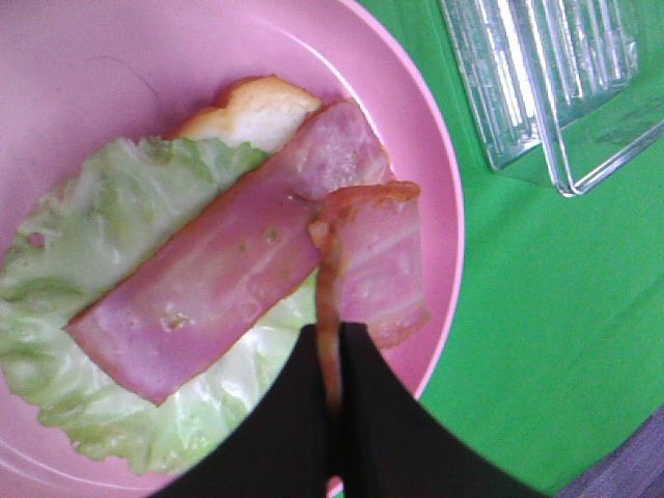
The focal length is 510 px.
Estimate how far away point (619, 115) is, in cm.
27.8
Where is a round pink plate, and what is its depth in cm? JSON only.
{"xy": [98, 72], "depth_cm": 16.7}
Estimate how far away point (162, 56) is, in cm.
17.5
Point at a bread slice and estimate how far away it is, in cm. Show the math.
Location: (261, 109)
Opposite edges: (224, 93), (269, 152)
Size in the image = sqrt((269 - 224)**2 + (152 - 93)**2) = 74 px
Actual size ~ 2.5 cm
Depth = focal length * actual size / size in the image = 510 * 2.5 / 74 = 17.2 cm
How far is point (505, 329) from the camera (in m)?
0.288
